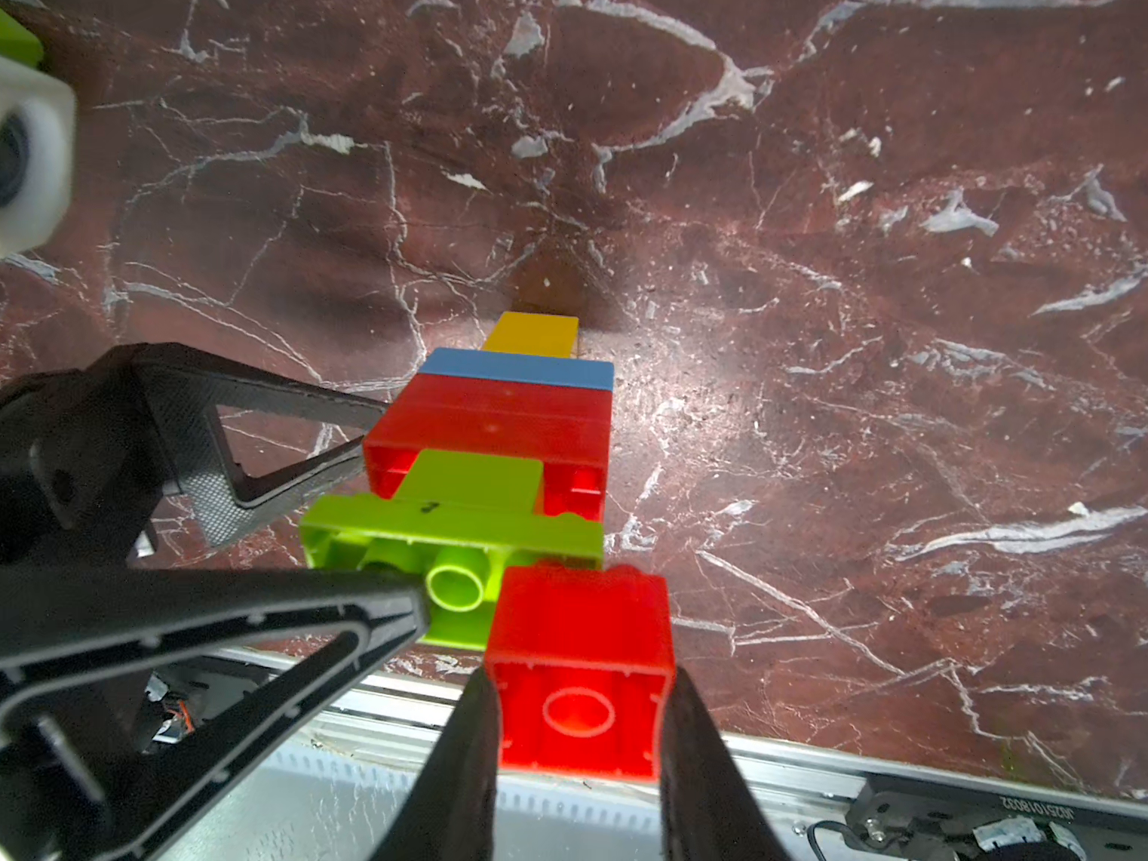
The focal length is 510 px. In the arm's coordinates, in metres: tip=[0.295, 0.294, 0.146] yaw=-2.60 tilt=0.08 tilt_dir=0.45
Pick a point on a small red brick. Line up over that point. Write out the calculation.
Small red brick: at (580, 631)
Where the gripper would land: (579, 689)
Offset right in the picture ~ 0.000 m
Offset up in the picture ~ 0.014 m
Picture right, in the arm's axes = (cos(yaw), sin(yaw)) = (cos(-2.60), sin(-2.60)) = (-0.857, -0.516)
Picture up, in the arm's axes = (-sin(yaw), cos(yaw)) = (0.516, -0.857)
Move = offset right * picture right + offset up * picture up = 0.000 * (-0.857, -0.516) + 0.014 * (0.516, -0.857) = (0.007, -0.012) m
Goal = tip + move = (0.295, 0.294) + (0.007, -0.012) = (0.302, 0.282) m
Distance to move = sqrt(0.007**2 + (-0.012)**2) = 0.014 m
Lined up before the move (within 0.02 m)? 0.014 < 0.02, so yes
